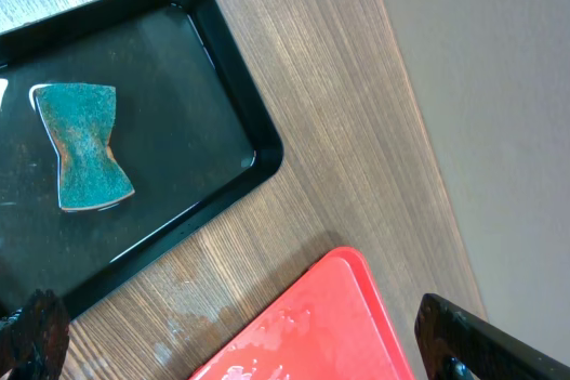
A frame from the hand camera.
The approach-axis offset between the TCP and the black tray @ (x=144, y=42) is 0.259 meters.
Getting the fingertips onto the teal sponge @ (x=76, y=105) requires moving 0.119 meters to the left, 0.016 meters up and 0.182 meters forward.
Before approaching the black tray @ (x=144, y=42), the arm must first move 0.085 meters to the left and 0.053 meters up.
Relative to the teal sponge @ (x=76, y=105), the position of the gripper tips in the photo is lower.
